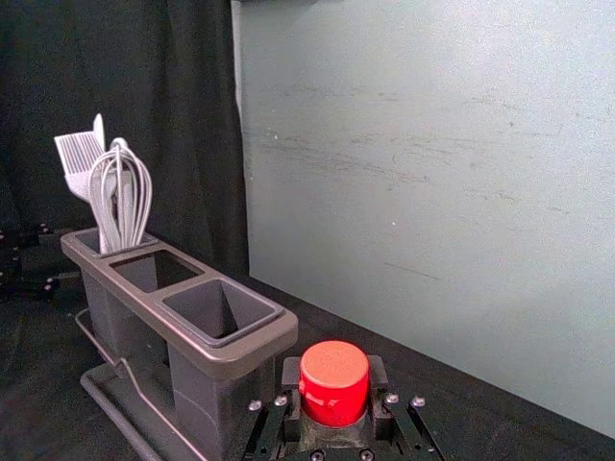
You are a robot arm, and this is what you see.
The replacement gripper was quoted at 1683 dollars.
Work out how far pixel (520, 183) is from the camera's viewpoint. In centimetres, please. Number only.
60.2
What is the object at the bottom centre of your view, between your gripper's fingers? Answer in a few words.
A round red cap
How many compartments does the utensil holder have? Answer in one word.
Three
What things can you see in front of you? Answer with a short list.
Utensil holder, whisk, other kitchen utensils, red cap, black curtain, grey panel
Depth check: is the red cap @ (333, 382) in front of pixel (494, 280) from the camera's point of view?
Yes
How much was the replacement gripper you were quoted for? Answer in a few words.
1683 dollars
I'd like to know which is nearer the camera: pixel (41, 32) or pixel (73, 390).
pixel (73, 390)
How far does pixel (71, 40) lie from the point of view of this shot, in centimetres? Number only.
71.9
